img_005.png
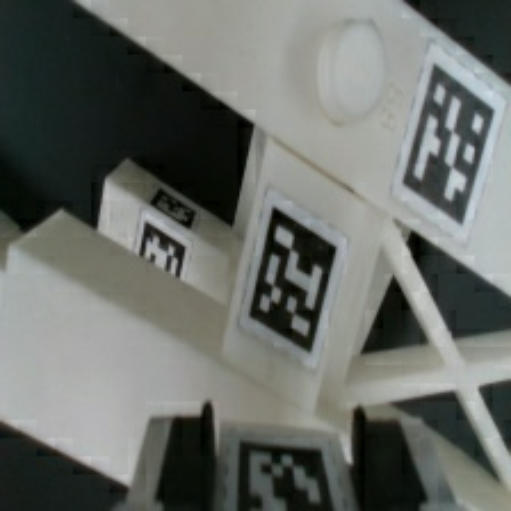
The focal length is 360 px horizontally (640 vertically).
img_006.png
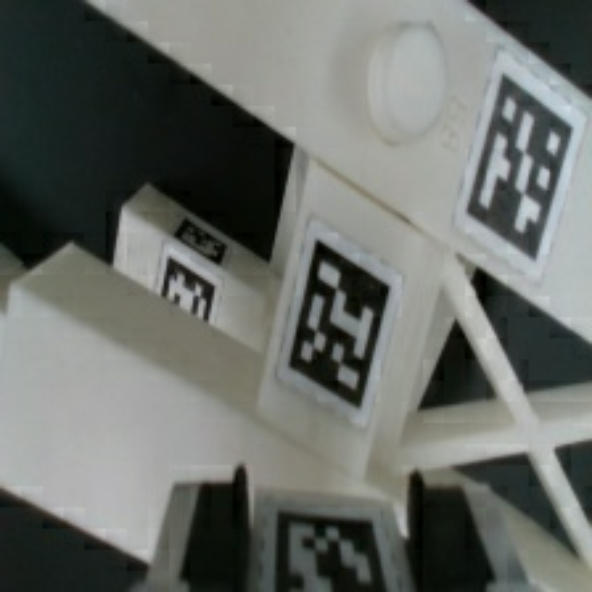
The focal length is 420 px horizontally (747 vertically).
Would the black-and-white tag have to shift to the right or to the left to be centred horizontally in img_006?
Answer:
left
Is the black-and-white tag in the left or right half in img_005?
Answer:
right
